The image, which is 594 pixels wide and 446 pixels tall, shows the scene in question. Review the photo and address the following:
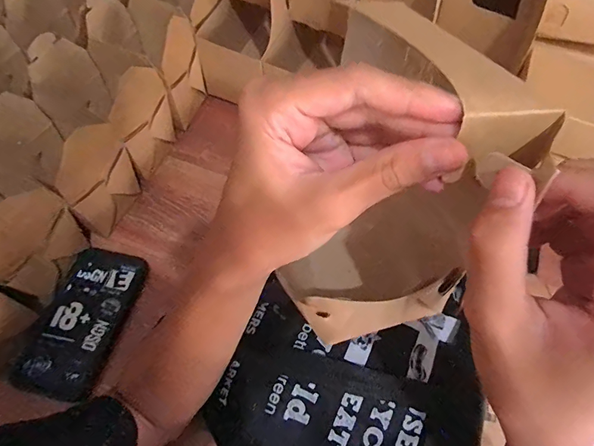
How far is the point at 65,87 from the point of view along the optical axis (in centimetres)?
46.5

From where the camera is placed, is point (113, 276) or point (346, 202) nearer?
point (346, 202)

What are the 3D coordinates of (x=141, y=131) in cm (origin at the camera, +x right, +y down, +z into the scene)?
(-16.9, -10.1, 46.3)

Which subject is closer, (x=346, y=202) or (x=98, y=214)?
(x=346, y=202)

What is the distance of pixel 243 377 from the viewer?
0.341m

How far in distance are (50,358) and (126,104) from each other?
0.257 m

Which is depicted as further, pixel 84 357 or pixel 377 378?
pixel 84 357

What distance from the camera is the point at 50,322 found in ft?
1.387

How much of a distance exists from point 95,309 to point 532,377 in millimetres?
412

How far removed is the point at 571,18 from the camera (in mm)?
364

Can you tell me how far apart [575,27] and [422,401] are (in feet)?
1.238

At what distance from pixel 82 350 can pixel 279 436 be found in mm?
220

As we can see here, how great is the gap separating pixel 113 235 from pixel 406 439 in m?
0.383

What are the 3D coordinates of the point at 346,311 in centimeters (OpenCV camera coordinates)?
(2.7, 4.6, 21.0)

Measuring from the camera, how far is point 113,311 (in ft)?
1.409

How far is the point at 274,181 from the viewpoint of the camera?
6.54 inches

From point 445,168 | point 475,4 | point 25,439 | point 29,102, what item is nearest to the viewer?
point 445,168

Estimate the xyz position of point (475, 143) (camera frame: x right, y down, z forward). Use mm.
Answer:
(68, -30, 149)

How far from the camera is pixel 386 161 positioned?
0.509ft

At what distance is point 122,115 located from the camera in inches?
17.00

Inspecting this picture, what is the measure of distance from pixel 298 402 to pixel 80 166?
11.83 inches

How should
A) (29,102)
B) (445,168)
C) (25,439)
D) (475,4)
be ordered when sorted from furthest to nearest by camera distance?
(29,102)
(475,4)
(25,439)
(445,168)

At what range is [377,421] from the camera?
30.8 centimetres
